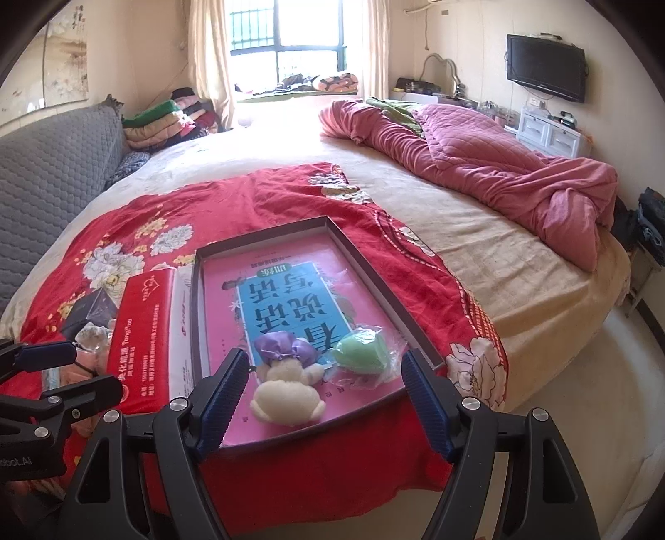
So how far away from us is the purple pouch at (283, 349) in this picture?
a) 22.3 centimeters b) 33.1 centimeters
a
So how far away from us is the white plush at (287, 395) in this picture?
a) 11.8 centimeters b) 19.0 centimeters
b
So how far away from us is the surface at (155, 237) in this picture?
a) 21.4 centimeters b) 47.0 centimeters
b
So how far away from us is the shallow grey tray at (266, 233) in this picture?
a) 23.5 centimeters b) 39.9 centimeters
b
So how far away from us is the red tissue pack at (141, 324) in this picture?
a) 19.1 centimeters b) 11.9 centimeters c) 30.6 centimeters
a
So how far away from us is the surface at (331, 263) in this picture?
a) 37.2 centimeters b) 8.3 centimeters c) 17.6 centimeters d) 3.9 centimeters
a
